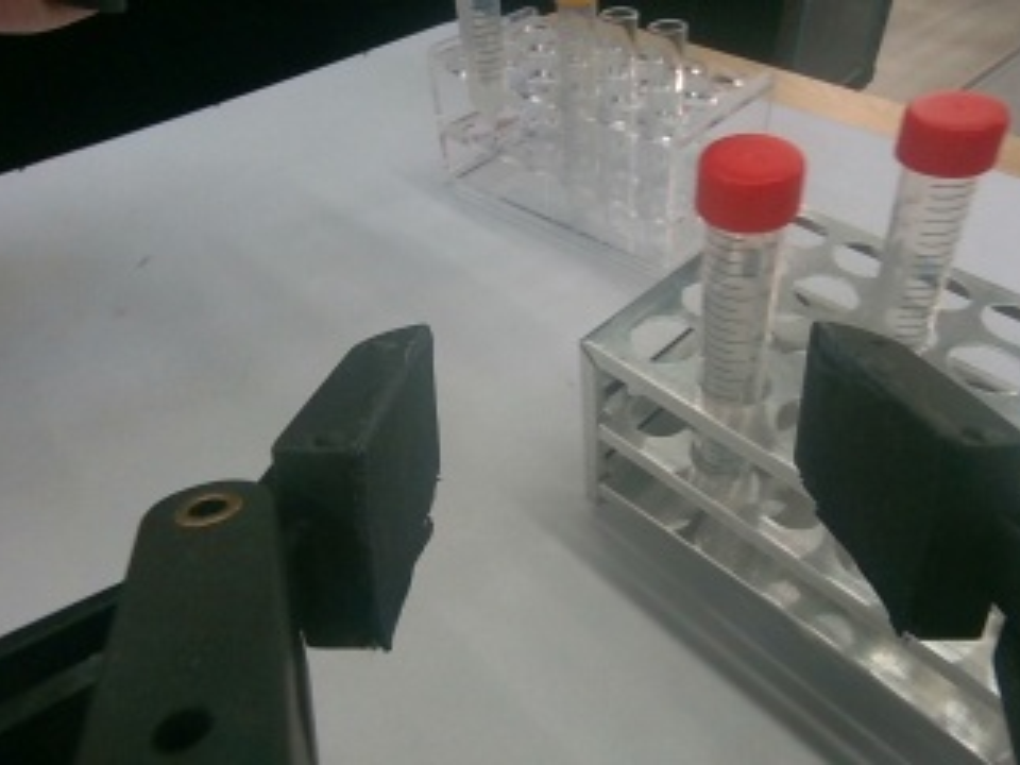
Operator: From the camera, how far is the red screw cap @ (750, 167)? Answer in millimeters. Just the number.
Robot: 134
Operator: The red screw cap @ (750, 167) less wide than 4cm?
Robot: Yes
